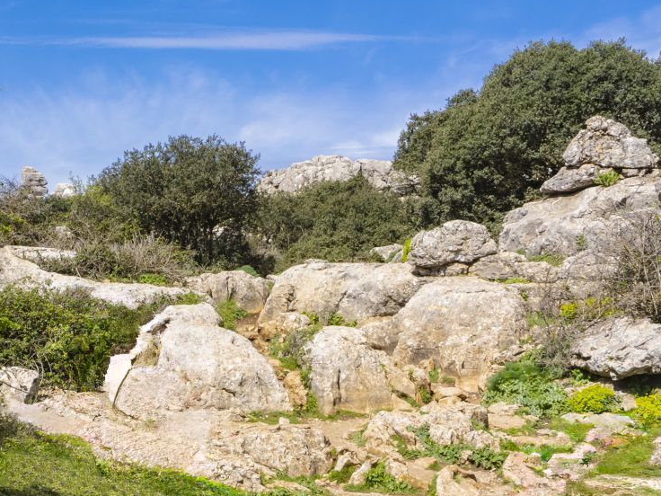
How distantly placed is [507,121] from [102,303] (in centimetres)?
1943

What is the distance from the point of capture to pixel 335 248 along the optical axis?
1256 inches

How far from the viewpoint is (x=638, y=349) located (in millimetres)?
14390

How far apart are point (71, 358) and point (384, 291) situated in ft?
27.9

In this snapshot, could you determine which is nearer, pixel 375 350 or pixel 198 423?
pixel 198 423

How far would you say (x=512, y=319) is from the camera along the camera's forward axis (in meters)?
17.3

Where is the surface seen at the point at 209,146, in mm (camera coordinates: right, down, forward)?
(-5063, -4208, 31559)

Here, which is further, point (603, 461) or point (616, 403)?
point (616, 403)

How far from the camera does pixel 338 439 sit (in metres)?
13.2

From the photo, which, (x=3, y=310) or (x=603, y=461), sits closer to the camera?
(x=603, y=461)

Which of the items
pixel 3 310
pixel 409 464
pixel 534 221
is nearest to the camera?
pixel 409 464

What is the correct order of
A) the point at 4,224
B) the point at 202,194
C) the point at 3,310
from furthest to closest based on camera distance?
1. the point at 202,194
2. the point at 3,310
3. the point at 4,224

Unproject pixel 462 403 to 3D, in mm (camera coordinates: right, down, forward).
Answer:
(2358, 2815, 13874)

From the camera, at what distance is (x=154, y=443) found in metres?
12.1

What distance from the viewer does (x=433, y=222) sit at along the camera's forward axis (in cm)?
3211

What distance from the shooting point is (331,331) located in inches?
622

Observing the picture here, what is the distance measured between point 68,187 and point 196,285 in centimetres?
3211

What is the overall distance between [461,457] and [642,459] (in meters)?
2.54

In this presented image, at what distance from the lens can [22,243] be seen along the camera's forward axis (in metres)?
22.7

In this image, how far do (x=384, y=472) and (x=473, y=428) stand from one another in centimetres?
198

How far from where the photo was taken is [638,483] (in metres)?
10.4

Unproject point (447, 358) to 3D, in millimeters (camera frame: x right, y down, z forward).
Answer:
(2547, 2436, 16995)

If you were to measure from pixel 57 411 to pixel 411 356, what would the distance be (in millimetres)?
8116
